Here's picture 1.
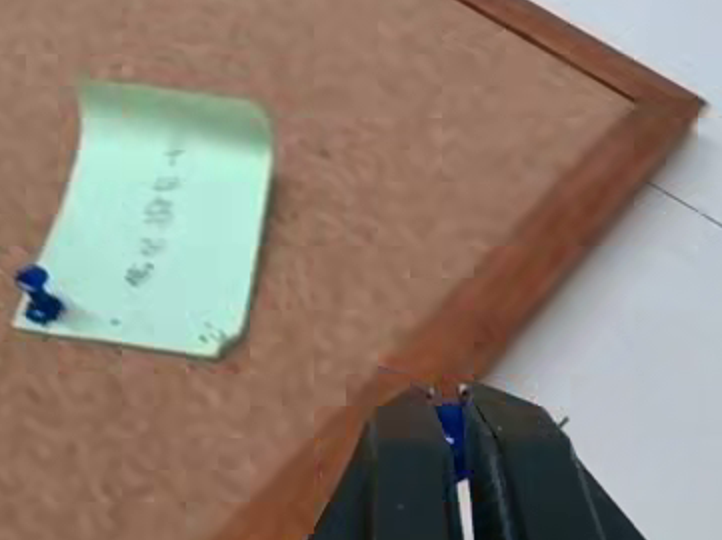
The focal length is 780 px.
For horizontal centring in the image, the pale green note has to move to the right.
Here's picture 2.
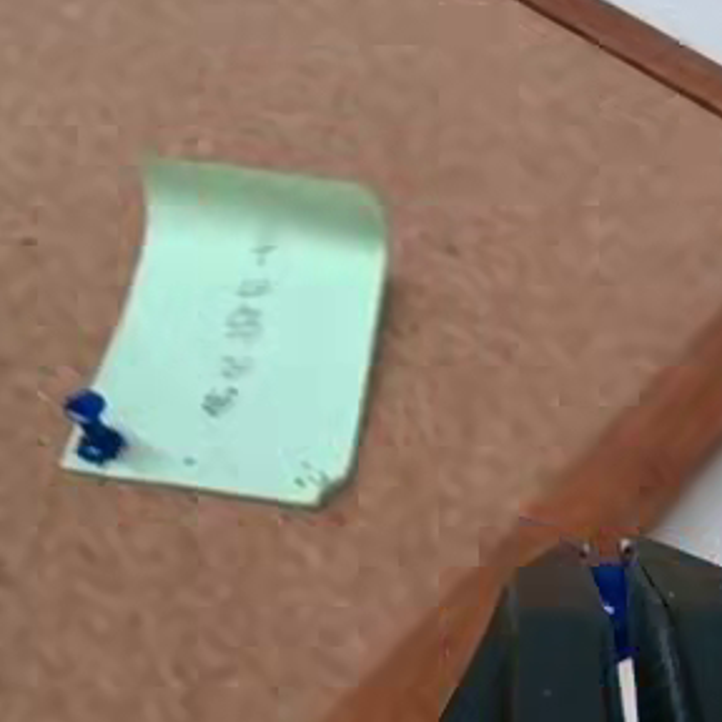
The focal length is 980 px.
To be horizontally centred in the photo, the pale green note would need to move right.
